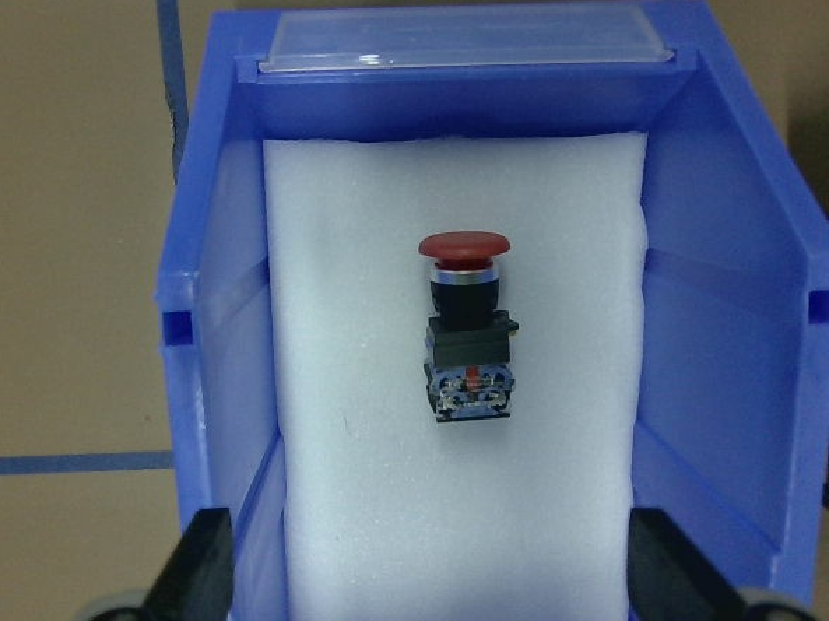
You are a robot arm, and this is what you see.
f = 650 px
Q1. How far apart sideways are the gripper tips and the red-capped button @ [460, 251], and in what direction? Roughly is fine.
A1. Something like 2 centimeters to the right.

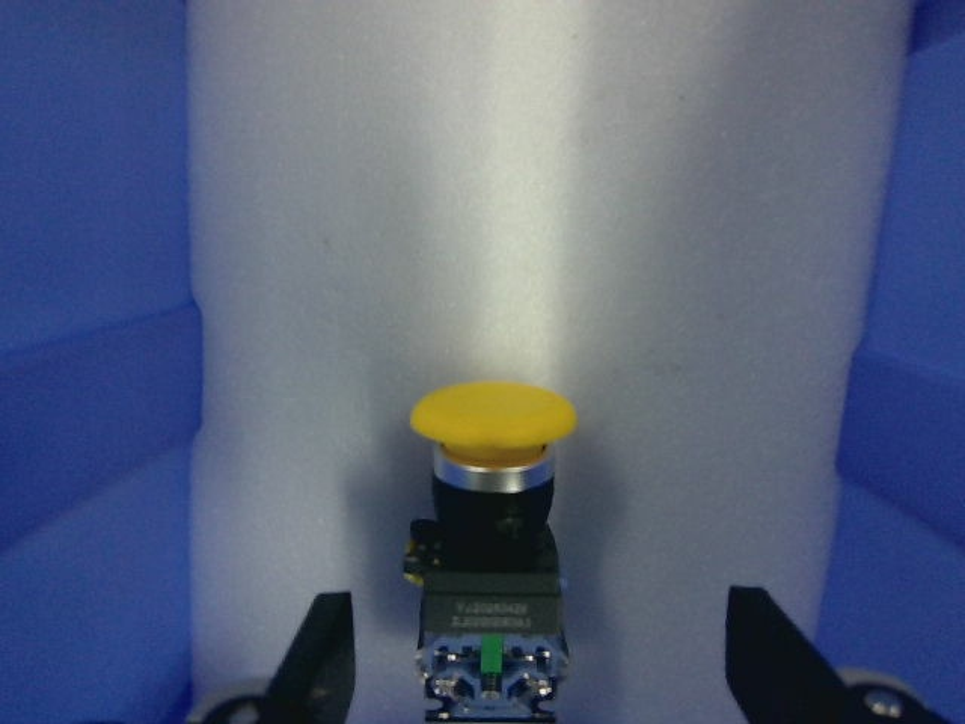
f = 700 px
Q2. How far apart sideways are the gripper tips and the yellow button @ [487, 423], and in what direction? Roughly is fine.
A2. Something like 1 centimeter to the left.

